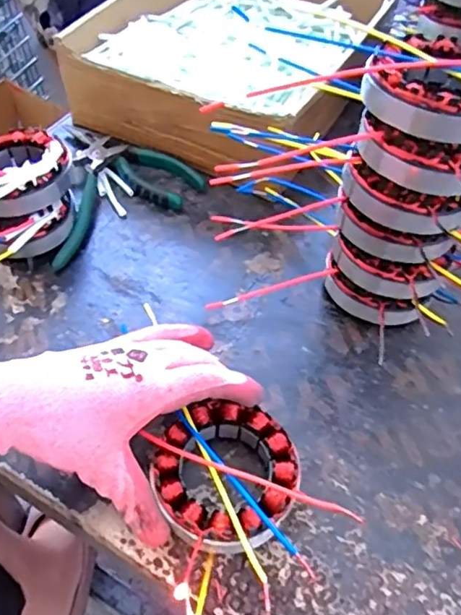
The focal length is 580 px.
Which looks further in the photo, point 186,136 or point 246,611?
point 186,136

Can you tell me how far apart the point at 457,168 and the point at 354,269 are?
11.1cm

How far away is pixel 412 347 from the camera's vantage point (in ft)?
1.438

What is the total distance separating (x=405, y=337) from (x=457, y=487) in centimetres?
11.6

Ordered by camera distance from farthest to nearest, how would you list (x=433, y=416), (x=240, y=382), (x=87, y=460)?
1. (x=433, y=416)
2. (x=240, y=382)
3. (x=87, y=460)

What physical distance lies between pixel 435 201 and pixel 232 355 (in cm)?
17.6

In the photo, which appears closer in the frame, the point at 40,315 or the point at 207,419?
the point at 207,419

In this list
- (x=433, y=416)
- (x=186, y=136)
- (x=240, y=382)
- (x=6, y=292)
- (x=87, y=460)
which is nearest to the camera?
(x=87, y=460)

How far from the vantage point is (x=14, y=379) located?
11.96 inches

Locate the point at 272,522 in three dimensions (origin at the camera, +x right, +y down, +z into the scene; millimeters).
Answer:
(23, 120, 326)

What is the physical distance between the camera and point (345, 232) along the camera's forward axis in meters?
0.402

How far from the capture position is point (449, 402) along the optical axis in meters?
0.409

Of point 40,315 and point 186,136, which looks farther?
point 186,136

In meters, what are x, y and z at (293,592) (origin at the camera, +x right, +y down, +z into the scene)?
(0.035, 0.160, 0.329)

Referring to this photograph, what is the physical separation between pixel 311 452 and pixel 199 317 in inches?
5.28

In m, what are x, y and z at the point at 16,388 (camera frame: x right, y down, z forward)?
(-0.110, 0.041, 0.299)

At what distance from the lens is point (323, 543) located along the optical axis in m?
0.347

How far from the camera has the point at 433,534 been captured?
13.93 inches

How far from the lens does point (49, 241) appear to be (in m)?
0.463

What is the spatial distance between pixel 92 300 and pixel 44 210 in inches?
3.09

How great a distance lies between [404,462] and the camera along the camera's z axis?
38.0 centimetres

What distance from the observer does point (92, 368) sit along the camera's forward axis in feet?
1.041

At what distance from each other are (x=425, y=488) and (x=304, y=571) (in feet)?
0.312
